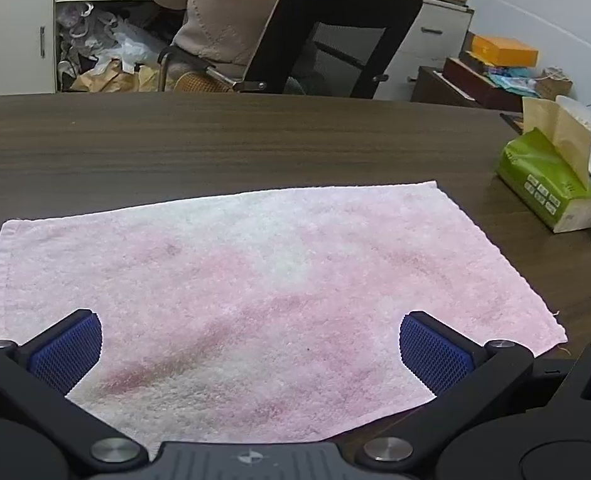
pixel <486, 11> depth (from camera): 1.735 m
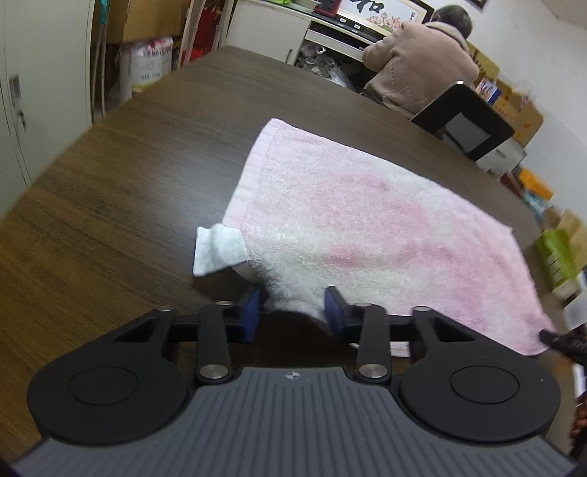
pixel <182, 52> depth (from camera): 1.166 m
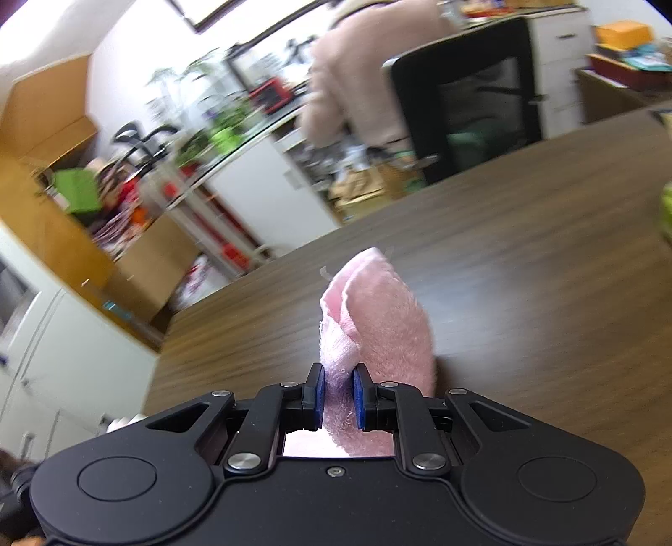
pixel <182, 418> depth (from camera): 0.074 m
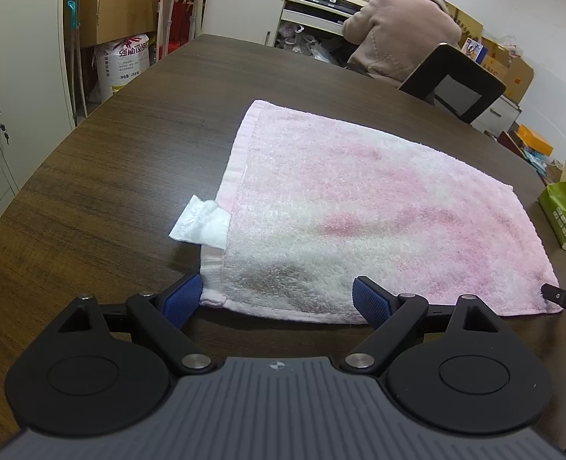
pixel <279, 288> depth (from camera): 0.168 m
